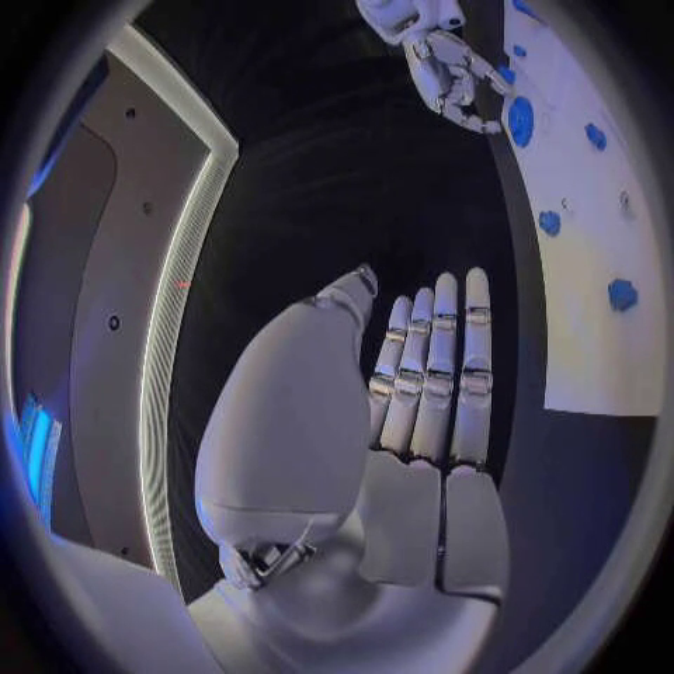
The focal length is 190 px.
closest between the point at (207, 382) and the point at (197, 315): the point at (207, 382)
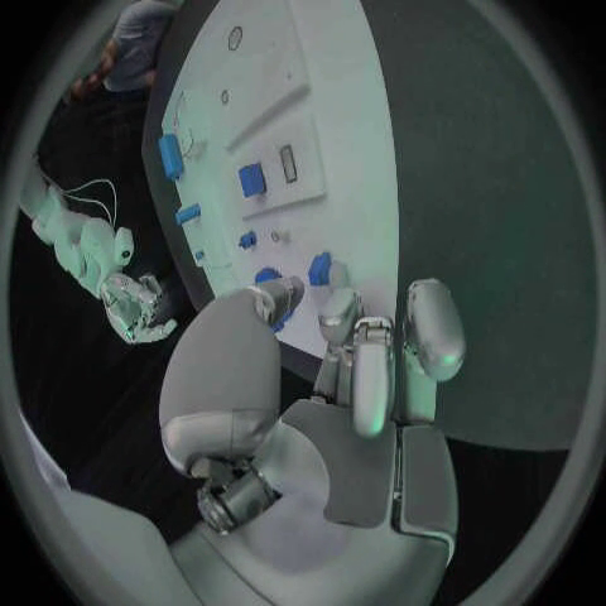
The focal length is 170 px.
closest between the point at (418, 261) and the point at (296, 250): the point at (418, 261)
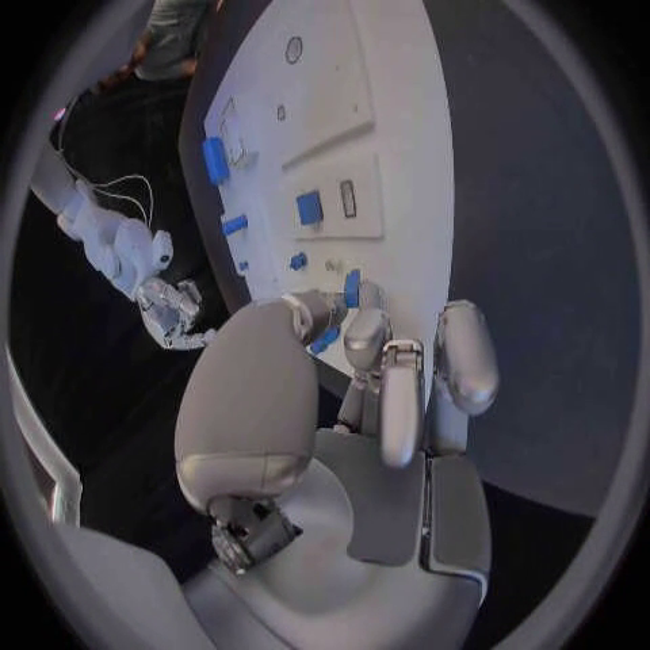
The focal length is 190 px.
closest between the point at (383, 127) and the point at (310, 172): the point at (383, 127)
